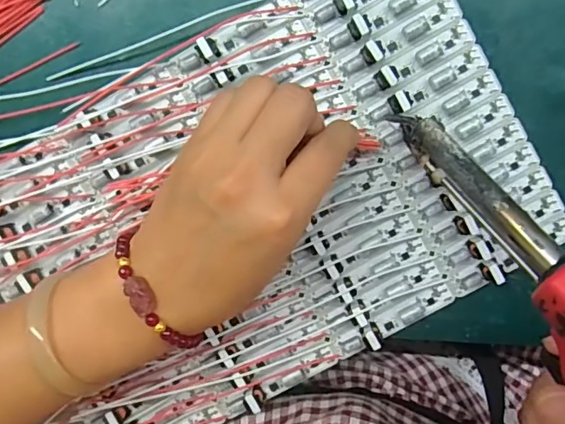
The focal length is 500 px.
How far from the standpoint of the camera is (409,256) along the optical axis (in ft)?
0.928

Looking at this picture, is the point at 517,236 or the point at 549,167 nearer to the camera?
the point at 517,236

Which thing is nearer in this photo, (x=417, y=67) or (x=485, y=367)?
(x=417, y=67)

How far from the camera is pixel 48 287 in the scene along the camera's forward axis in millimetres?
243

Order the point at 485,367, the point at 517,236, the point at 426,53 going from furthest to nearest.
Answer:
1. the point at 485,367
2. the point at 426,53
3. the point at 517,236

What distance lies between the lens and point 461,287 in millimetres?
283

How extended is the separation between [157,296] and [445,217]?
158 mm

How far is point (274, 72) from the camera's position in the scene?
0.870 ft

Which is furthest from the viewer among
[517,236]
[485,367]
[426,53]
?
[485,367]

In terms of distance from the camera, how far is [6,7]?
27.7 cm

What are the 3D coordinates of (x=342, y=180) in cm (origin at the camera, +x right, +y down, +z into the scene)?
(3.4, -1.8, 27.8)

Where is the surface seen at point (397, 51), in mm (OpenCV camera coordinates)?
(62, -87, 267)

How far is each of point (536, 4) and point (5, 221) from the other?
12.40 inches

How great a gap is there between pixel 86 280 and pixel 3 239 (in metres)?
0.077

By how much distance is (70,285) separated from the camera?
24.2cm

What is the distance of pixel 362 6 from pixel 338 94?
0.047 metres

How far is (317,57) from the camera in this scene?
27.0cm

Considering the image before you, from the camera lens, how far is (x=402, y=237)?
281 millimetres

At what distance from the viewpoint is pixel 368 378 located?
34.8 cm

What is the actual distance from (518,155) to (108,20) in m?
0.237

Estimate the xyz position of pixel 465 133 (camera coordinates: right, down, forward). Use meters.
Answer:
(0.098, -0.042, 0.265)

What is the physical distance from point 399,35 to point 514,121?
77 mm
